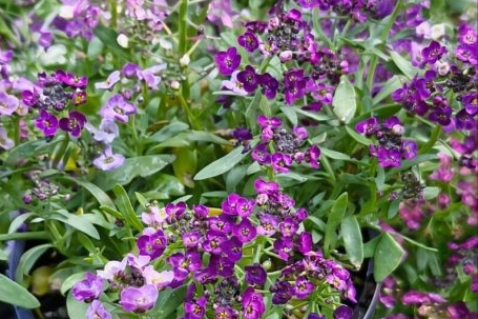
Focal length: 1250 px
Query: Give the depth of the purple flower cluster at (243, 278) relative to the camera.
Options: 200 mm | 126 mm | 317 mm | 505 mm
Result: 317 mm
